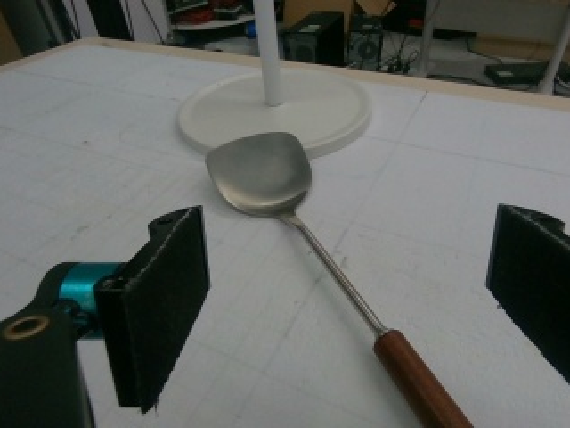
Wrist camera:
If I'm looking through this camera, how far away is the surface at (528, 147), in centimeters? The camera is 34 centimeters from the surface at (528, 147).
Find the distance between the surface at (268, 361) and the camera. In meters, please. Roughly 0.21 meters.
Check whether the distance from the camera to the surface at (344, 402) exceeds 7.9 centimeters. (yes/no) Yes.
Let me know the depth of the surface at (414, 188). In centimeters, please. It's 31 centimeters away.
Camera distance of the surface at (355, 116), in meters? About 0.39 meters from the camera.
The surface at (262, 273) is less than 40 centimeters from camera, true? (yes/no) Yes.
